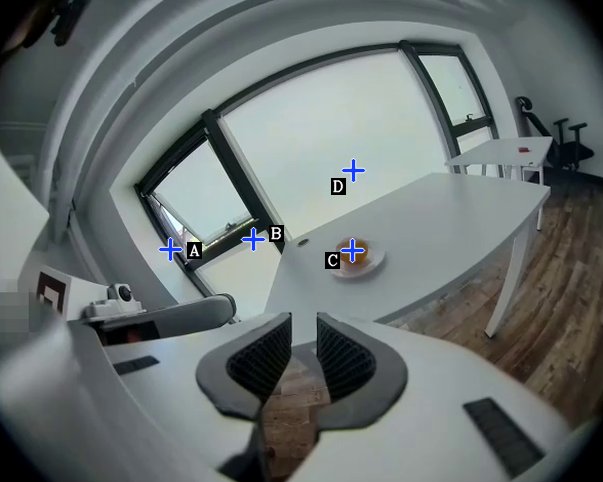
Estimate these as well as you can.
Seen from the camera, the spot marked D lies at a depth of 40 inches.
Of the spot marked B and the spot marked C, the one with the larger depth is the spot marked B.
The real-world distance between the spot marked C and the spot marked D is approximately 35 inches.
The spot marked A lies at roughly 44 inches from the camera.
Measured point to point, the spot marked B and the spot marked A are 31 inches apart.
